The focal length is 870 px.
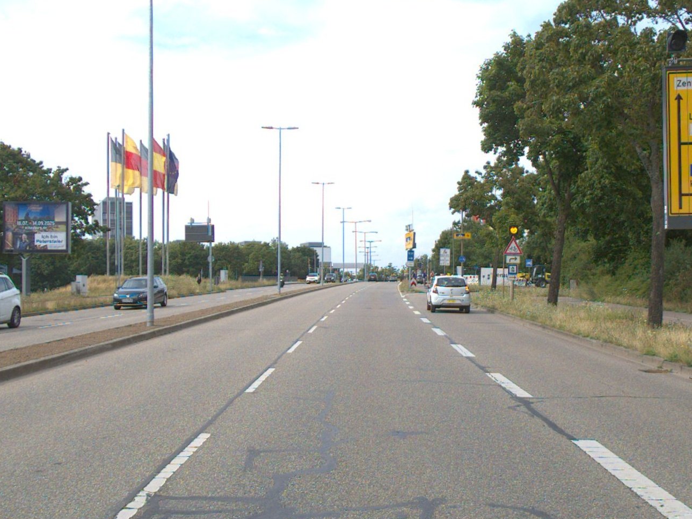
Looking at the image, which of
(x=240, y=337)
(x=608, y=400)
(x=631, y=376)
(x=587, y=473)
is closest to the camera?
(x=587, y=473)

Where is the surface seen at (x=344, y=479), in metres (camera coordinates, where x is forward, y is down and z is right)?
(6.74, 1.64, -0.01)

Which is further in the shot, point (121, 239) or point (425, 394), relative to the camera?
point (121, 239)

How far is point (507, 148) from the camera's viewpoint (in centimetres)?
3239

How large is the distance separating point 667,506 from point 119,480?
3.98 m

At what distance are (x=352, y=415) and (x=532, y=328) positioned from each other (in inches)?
683

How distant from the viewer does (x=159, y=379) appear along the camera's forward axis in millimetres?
12899

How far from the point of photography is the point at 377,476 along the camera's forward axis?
6813mm

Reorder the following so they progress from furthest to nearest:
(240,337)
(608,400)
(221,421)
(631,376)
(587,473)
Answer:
(240,337)
(631,376)
(608,400)
(221,421)
(587,473)

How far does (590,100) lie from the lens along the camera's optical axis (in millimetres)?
19567

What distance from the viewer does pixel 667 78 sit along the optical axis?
17.2m

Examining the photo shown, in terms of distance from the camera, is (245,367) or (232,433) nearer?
(232,433)

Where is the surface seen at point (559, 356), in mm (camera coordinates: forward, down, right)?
(17494, 1875, 4355)

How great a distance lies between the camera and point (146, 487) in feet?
21.1

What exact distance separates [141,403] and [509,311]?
2484cm

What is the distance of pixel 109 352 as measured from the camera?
1714cm

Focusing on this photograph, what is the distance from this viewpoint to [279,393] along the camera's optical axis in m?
11.5

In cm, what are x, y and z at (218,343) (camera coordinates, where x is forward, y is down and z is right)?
(1962, 180, -288)

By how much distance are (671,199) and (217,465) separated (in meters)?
13.1

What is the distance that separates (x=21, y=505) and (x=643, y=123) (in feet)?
66.8

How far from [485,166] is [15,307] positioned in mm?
38132

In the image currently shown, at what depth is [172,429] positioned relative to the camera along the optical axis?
8.92m
